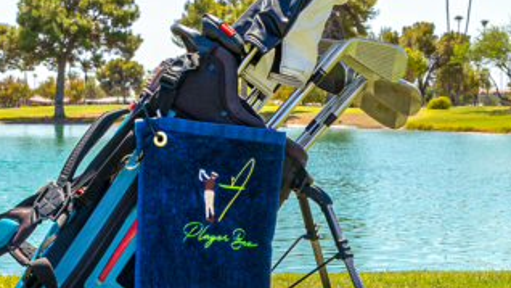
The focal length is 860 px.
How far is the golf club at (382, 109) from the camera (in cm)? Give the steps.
Endpoints: (360, 98), (403, 125)
Actual size ~ 17.7 cm
Size in the image = sqrt((403 - 360)**2 + (125 - 98)**2) = 51 px
Distance from the camera = focal length * actual size / size in the image = 860 * 17.7 / 51 = 298.5 cm
